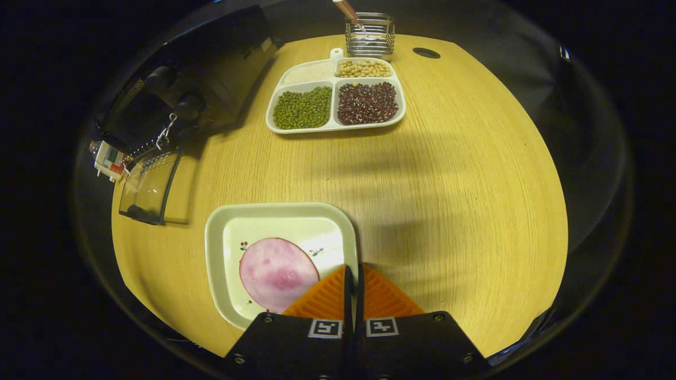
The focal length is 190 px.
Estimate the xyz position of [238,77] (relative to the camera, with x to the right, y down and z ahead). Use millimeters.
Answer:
(-134, -167, 171)

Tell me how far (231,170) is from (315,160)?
106 mm

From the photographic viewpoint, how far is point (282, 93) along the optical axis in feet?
0.661

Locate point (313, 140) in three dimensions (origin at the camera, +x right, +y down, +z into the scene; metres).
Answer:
(-0.026, -0.059, 0.186)

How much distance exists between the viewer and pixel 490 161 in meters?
0.150

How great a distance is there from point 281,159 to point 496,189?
0.230m

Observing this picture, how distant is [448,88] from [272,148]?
25.3 centimetres

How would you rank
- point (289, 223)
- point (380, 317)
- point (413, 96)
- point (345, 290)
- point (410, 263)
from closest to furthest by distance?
1. point (380, 317)
2. point (345, 290)
3. point (410, 263)
4. point (289, 223)
5. point (413, 96)

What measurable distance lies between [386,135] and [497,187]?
0.137 metres

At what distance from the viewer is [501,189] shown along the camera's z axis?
0.456 feet

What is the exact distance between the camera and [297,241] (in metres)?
0.152

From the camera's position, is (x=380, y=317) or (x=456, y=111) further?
(x=456, y=111)

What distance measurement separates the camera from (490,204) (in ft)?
0.450

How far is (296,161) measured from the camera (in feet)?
0.591

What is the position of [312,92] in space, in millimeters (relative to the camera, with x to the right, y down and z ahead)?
(-32, -132, 192)

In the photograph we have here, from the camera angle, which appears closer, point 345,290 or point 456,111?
point 345,290

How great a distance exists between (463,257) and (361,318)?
0.116 meters

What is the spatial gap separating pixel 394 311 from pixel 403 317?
0.049 ft

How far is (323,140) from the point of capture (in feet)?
0.602

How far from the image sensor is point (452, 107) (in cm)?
17.9

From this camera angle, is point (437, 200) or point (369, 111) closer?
point (437, 200)

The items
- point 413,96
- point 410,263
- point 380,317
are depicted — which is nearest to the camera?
point 380,317

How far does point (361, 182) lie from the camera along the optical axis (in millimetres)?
164
